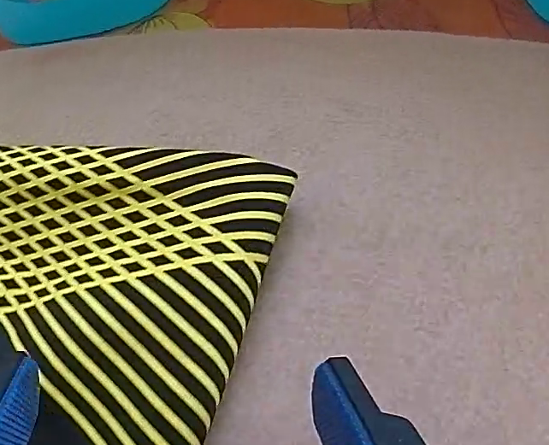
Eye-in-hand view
Compute the depth of the surface at (380, 44) in camera coordinates. Give it in inches. No need to be exact. ~9 inches
Depth estimate for the surface at (291, 106), please. Give it in inches. No need to be exact. ~9 inches
Roughly how far is the surface at (232, 380) from the surface at (509, 120) in the actual scene, in inches? No need to be exact. ~6 inches
Tell me which of the surface at (372, 60) and the surface at (229, 202) is more distant from the lens. the surface at (372, 60)
How much distance separates the camera from the surface at (509, 120), in inches? No need to be exact. ~8 inches
